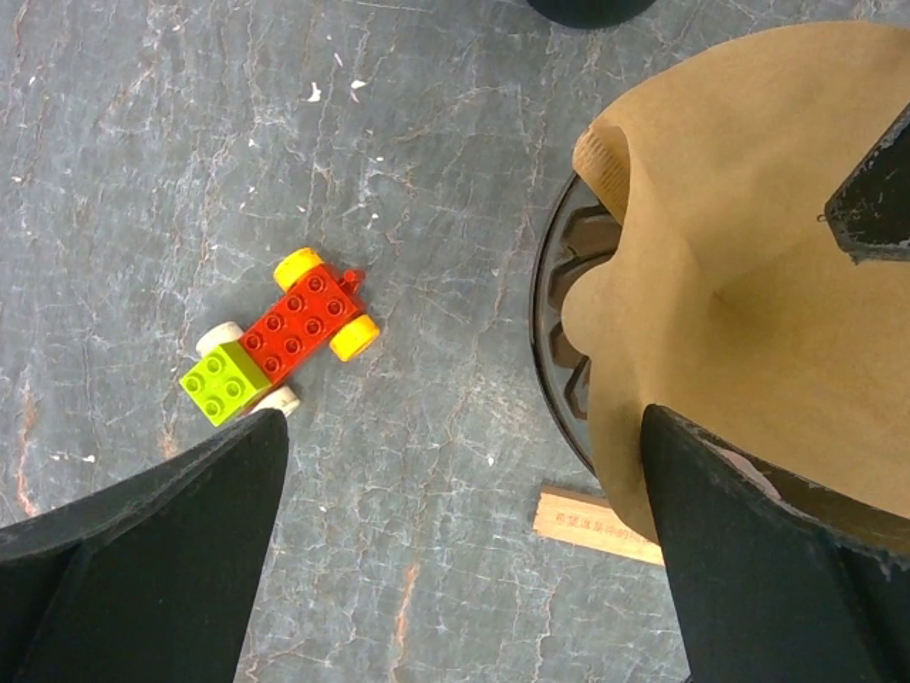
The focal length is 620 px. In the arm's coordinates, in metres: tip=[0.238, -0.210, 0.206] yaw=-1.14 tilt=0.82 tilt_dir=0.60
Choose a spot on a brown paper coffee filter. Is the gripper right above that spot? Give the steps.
Brown paper coffee filter: at (872, 370)
Spot straight below the gripper: (525, 351)
Offset right in the picture: about 0.098 m
Offset up in the picture: about 0.012 m (measured parallel to the ground, though from here the point appears below the landing spot)
Picture right, in the arm's axes = (cos(yaw), sin(yaw)) = (cos(-1.14), sin(-1.14)) = (0.418, -0.909)
Picture up, in the arm's axes = (-sin(yaw), cos(yaw)) = (0.909, 0.418)
Move = offset right * picture right + offset up * picture up = 0.098 * (0.418, -0.909) + 0.012 * (0.909, 0.418) = (0.052, -0.084) m
Goal = tip + move = (0.238, -0.210) + (0.052, -0.084) = (0.290, -0.294) m
Length of the move = sqrt(0.052^2 + (-0.084)^2) = 0.099 m
Lined up (within 0.02 m)? 0.099 >= 0.02, so no
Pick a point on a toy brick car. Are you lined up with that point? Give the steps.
Toy brick car: at (252, 359)
Spot straight below the gripper: (525, 351)
Offset right in the picture: about -0.144 m
Offset up in the picture: about -0.003 m
Picture right, in the arm's axes = (cos(yaw), sin(yaw)) = (cos(-1.14), sin(-1.14)) = (0.418, -0.909)
Picture up, in the arm's axes = (-sin(yaw), cos(yaw)) = (0.909, 0.418)
Move = offset right * picture right + offset up * picture up = -0.144 * (0.418, -0.909) + (-0.003) * (0.909, 0.418) = (-0.063, 0.130) m
Goal = tip + move = (0.238, -0.210) + (-0.063, 0.130) = (0.175, -0.080) m
Length of the move = sqrt((-0.063)^2 + 0.130^2) = 0.144 m
Lined up (within 0.02 m)? 0.144 >= 0.02, so no
